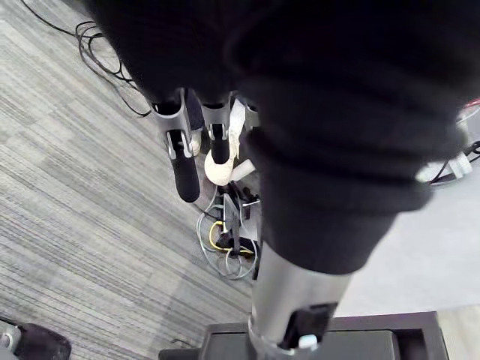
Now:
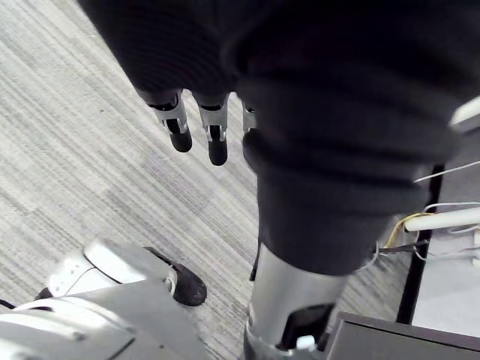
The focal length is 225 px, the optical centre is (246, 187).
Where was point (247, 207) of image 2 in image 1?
[122, 238]
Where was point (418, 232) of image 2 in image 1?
hidden
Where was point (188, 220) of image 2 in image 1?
[39, 268]
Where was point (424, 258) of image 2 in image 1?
hidden
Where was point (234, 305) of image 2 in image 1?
[113, 352]
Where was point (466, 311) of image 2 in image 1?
hidden
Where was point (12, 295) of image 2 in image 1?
out of view
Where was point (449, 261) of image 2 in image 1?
hidden
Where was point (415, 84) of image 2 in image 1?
on the gripper
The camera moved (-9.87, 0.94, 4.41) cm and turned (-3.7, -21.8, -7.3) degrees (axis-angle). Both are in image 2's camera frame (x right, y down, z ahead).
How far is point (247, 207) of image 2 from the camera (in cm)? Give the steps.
In image 1: (122, 238)
Lens distortion: small
With the camera's turn undone = (122, 238) rotated by (3.7, 21.8, 7.3) degrees = (215, 209)
Disparity in x = 215 - 247 = -32 px
Pixels from centre = 215 - 246 = -31 px
Depth = (focal length * move right - pixels from centre * move ahead) / disparity = (225 * (-9.87) - (-31) * 4.41) / (-32) = (-2220.75 - (-136.71)) / (-32) = -2084.04 / (-32) = 65.1 cm
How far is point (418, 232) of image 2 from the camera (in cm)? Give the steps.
In image 1: hidden, so can't triangulate
Depth ≈ 91.3 cm
